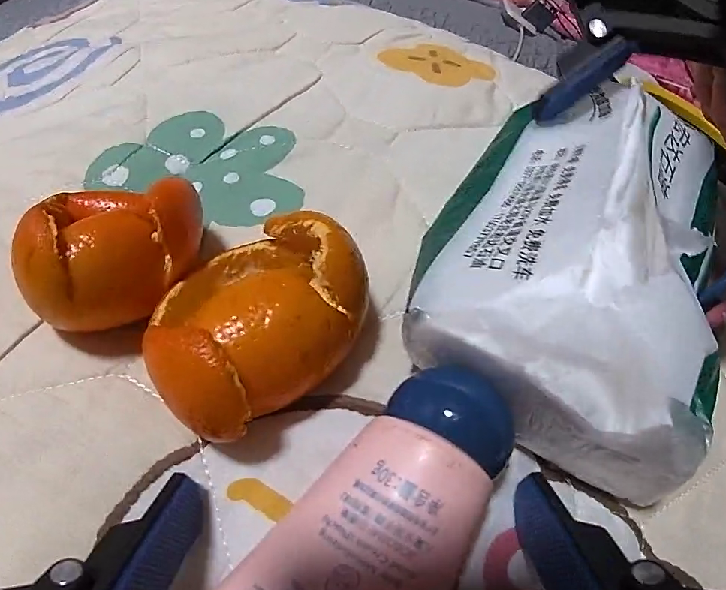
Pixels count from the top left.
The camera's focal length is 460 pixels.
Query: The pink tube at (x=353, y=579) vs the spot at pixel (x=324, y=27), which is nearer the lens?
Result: The pink tube at (x=353, y=579)
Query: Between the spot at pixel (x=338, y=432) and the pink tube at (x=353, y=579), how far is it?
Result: 44 mm
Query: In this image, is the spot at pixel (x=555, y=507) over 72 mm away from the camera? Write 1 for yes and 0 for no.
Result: 1
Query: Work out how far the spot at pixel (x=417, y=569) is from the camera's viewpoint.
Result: 80 mm
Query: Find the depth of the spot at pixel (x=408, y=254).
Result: 162 mm
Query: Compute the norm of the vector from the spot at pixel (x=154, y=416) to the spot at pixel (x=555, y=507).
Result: 104 mm
